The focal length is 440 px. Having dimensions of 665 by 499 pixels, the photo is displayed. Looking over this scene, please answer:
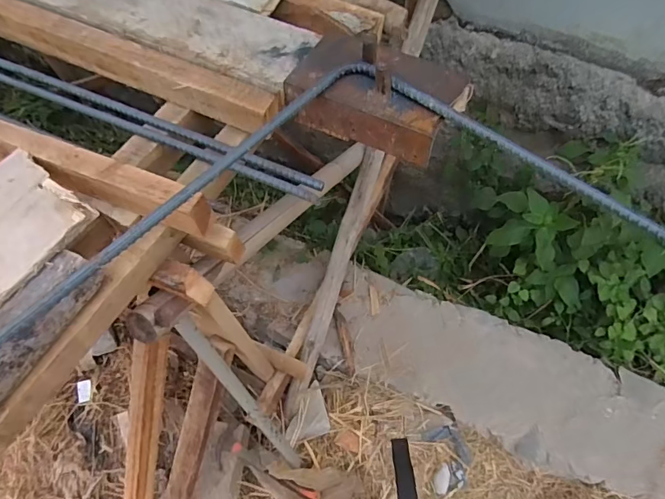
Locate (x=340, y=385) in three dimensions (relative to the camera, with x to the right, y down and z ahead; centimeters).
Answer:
(2.6, 43.7, 142.6)

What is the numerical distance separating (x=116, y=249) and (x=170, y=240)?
0.479 ft

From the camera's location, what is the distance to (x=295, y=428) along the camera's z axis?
1340 mm

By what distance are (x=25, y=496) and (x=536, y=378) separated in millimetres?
1550

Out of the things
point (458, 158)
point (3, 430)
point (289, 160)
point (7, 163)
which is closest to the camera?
point (3, 430)

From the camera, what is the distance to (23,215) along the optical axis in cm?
49.7

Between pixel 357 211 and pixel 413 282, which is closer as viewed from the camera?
pixel 357 211

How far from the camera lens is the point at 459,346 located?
1.419 metres

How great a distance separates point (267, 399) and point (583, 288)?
117.3 cm

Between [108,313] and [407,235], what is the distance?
1832mm

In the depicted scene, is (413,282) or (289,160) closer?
(413,282)

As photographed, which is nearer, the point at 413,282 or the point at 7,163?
the point at 7,163

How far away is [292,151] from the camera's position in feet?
7.229

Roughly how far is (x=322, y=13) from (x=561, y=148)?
1.236 meters

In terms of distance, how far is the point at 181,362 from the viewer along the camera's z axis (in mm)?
1330

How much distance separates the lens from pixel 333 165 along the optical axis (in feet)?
3.750

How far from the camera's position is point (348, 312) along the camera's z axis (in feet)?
4.854

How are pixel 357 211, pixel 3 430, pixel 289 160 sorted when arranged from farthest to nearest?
pixel 289 160, pixel 357 211, pixel 3 430

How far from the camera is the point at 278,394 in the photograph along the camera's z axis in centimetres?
132.3

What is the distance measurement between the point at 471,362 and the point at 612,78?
101.5 cm

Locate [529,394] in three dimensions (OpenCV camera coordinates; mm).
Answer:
(598, 441, 1345)

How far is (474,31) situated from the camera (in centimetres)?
147.5

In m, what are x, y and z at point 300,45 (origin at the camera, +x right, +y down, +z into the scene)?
(-0.043, -0.278, 0.602)
